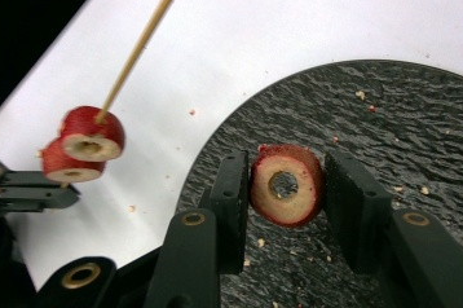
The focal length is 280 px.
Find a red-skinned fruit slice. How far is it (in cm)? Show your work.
Location: (283, 159)
Opposite edges: (287, 145), (287, 227)
Size in the image = 227 - 145 = 82 px
Physical size ≈ 2.5 cm
Depth = focal length · physical size / size in the image = 280 · 2.5 / 82 = 8.5 cm
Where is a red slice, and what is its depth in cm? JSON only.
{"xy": [65, 168], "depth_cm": 14.6}
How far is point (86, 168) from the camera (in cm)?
15.0
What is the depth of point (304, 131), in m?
0.173
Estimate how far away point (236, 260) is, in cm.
7.3
